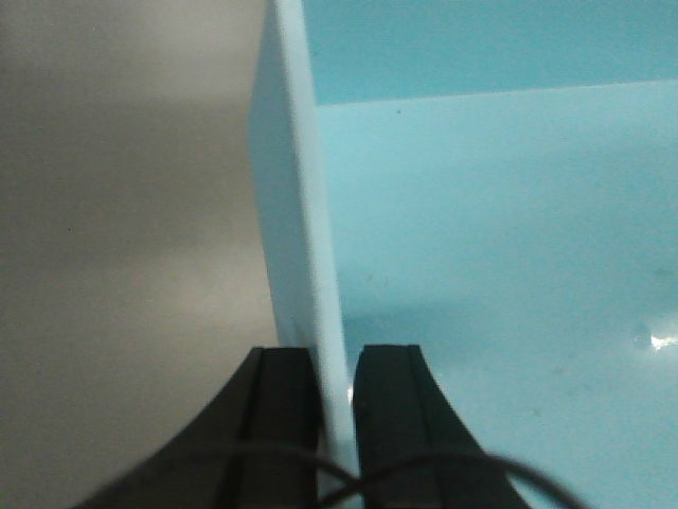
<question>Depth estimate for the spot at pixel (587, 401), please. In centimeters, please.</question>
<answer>19.6</answer>
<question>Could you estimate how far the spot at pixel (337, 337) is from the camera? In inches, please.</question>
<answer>3.4</answer>
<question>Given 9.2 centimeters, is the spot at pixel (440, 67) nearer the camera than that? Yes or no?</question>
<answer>no</answer>
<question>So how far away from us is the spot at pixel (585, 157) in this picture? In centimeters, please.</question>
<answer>22.1</answer>
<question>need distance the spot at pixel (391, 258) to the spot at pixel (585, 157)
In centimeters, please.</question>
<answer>9.5</answer>
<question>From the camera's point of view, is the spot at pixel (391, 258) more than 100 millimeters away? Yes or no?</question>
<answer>yes</answer>
